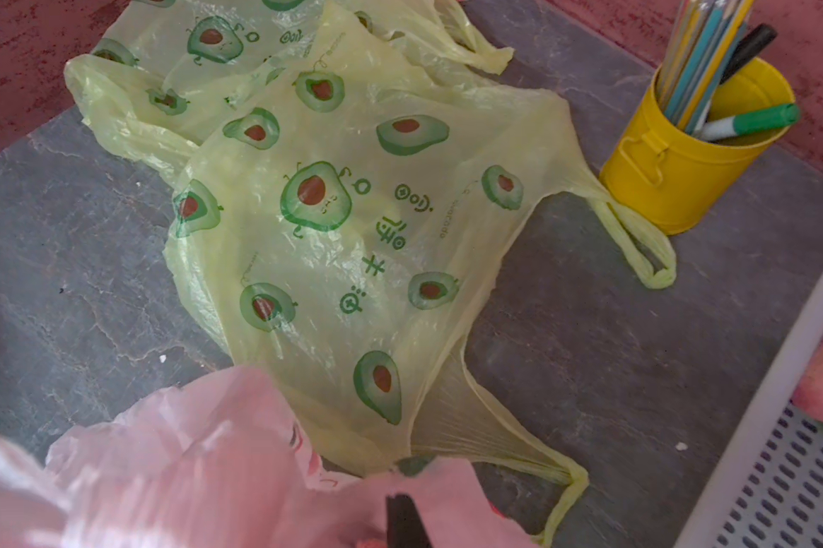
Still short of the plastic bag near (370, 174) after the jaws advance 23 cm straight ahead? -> yep
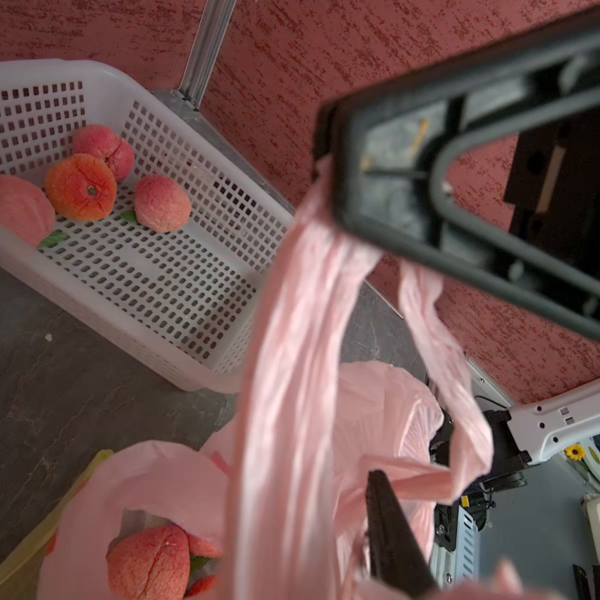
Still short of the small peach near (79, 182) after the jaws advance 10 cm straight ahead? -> yep
